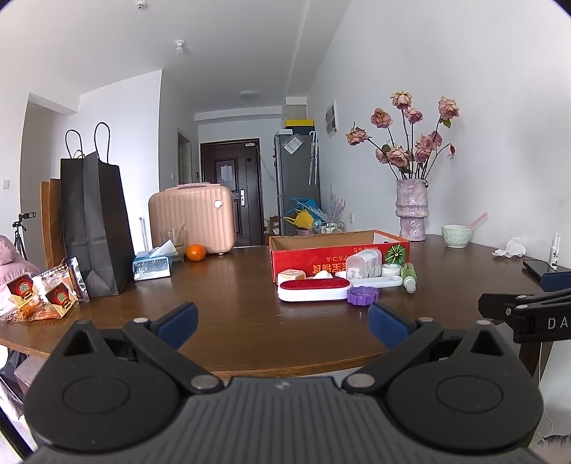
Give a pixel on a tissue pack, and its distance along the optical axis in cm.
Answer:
[152,266], 62.6 cm

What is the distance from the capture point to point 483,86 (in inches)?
24.15

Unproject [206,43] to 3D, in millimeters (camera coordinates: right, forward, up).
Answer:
(-834, 2204, 2099)

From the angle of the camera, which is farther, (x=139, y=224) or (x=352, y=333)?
(x=139, y=224)

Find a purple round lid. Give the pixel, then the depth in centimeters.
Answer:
[362, 295], 40.9 centimeters

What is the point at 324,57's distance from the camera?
2486 millimetres

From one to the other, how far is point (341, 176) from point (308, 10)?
165.7 cm

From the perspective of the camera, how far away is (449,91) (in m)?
0.806

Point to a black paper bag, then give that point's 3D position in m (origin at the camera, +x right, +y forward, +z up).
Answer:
(95, 221), at (-0.411, 0.474, 0.037)

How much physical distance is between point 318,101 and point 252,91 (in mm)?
1286

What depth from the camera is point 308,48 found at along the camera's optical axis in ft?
7.745

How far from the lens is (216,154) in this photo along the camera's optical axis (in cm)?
493.6

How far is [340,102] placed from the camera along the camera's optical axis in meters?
2.224

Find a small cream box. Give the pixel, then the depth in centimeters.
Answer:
[291,276], 51.3 centimeters

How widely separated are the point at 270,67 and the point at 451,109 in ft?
9.830

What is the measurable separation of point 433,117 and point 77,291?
1393mm

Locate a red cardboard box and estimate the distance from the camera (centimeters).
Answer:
(303, 254), 56.8 centimeters

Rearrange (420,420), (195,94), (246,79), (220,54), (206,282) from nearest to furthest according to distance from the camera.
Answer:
(420,420), (206,282), (220,54), (246,79), (195,94)

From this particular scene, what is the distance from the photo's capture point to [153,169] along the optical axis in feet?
9.087

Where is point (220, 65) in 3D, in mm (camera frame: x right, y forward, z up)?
(-800, 2769, 2169)

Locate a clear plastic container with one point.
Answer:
(364, 264)

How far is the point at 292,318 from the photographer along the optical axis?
39.0 centimetres

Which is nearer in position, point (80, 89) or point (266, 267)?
point (266, 267)
